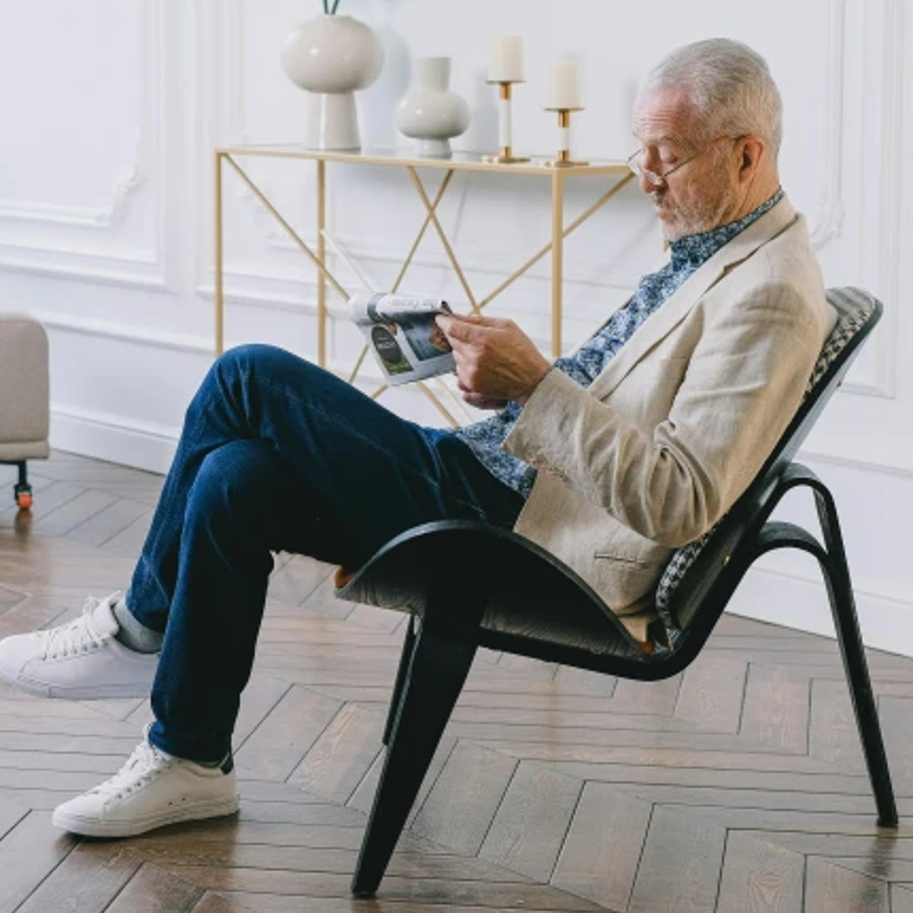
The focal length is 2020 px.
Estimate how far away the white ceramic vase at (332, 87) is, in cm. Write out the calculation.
Edges: (332, 14), (332, 150)
True size ≈ 31.2 cm
Apparent size = 150 - 14 = 136 px
Depth = focal length · true size / apparent size = 2020 · 31.2 / 136 = 463.4 cm
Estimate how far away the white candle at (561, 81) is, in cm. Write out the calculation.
Edges: (566, 57), (566, 111)
True size ≈ 11.2 cm
Apparent size = 111 - 57 = 54 px
Depth = focal length · true size / apparent size = 2020 · 11.2 / 54 = 419.0 cm
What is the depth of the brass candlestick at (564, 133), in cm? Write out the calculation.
Edges: (560, 108), (567, 167)
True size ≈ 12.3 cm
Apparent size = √((567 - 560)² + (167 - 108)²) = 59 px
Depth = focal length · true size / apparent size = 2020 · 12.3 / 59 = 421.1 cm
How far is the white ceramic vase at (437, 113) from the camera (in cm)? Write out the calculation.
Edges: (432, 56), (432, 158)
True size ≈ 22.5 cm
Apparent size = 158 - 56 = 102 px
Depth = focal length · true size / apparent size = 2020 · 22.5 / 102 = 445.6 cm
